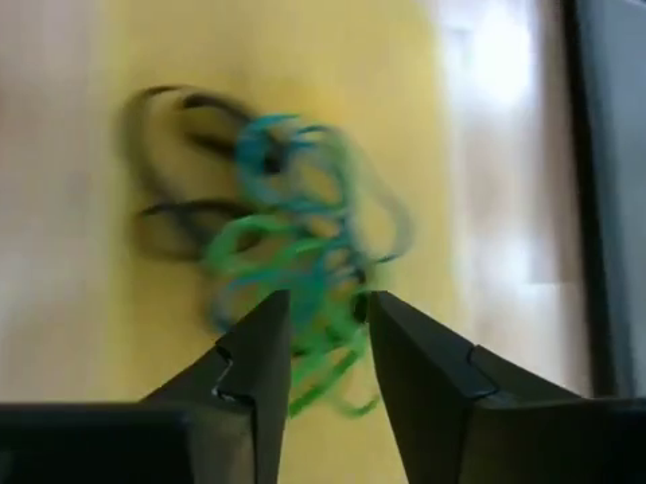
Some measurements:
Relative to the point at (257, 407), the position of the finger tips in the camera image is higher.
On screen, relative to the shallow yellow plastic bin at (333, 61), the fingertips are lower.
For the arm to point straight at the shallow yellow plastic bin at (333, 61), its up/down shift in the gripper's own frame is 6.3 cm up.
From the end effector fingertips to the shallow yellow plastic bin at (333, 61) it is 17.0 cm.
